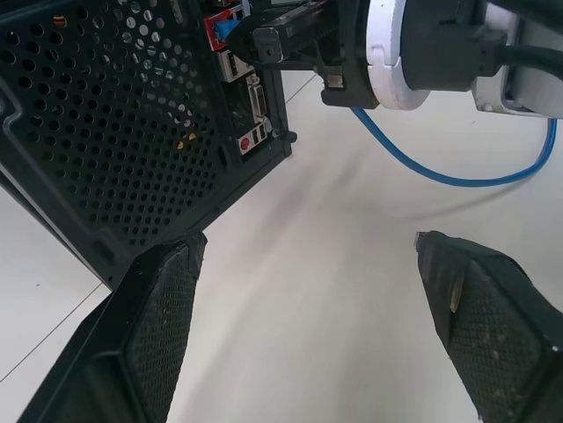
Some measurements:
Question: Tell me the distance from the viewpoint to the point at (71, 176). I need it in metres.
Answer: 0.176 metres from the camera.

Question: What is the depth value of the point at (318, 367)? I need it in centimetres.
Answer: It's about 18.1 centimetres away.

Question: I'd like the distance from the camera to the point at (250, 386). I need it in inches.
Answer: 7.1 inches from the camera.

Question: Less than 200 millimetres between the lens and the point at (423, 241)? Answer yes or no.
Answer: yes

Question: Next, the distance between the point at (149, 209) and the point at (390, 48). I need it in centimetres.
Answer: They're about 16.9 centimetres apart.

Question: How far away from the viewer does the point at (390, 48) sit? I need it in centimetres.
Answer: Roughly 12.4 centimetres.

